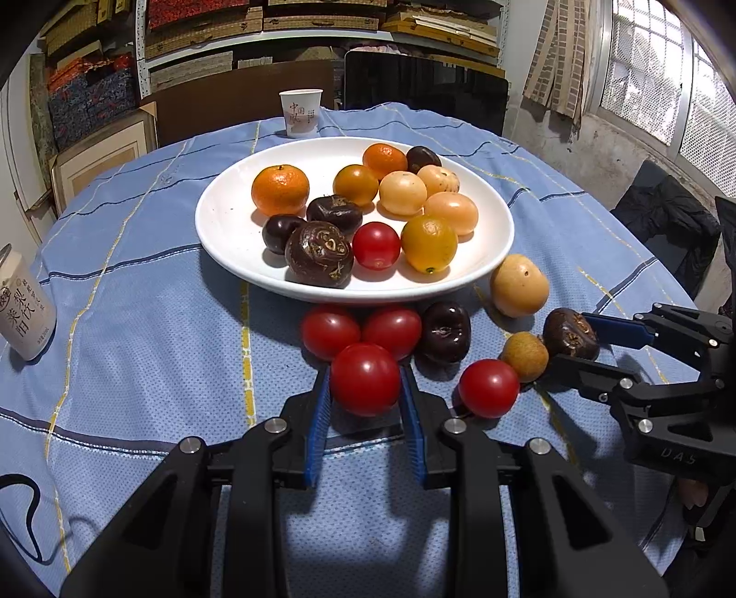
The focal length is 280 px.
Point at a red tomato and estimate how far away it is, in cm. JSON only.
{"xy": [364, 374], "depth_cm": 10.5}
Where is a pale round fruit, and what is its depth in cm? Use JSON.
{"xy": [456, 208], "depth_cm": 20.1}
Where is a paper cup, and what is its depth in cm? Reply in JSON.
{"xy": [300, 104], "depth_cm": 36.4}
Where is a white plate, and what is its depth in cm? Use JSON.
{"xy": [228, 223], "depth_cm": 20.2}
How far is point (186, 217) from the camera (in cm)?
23.6
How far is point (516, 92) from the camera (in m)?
1.166
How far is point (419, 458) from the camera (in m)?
0.071
